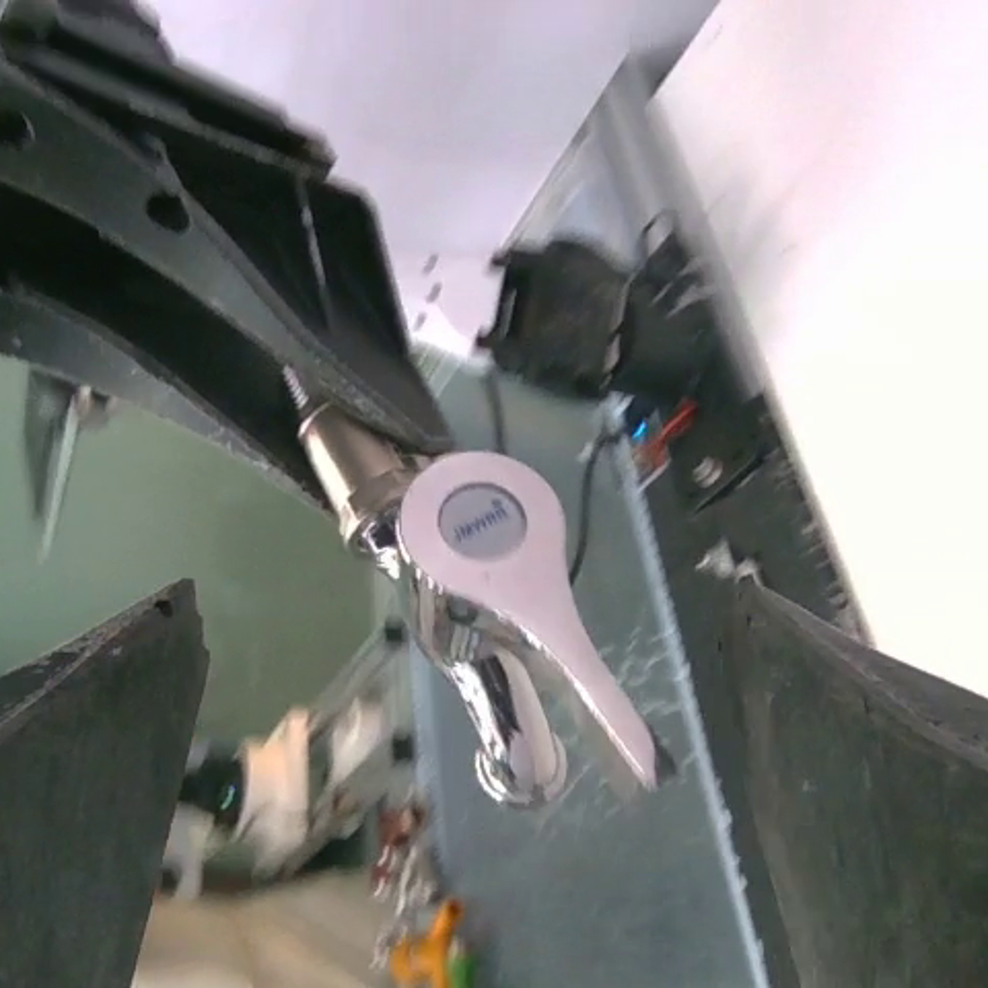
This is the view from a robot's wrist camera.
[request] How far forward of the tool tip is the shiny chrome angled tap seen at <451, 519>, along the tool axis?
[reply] 2.8 centimeters
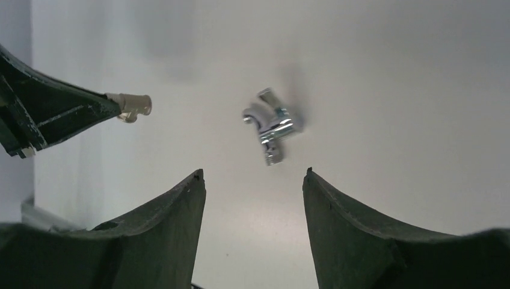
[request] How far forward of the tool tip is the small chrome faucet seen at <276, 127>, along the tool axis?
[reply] 12.2 centimeters
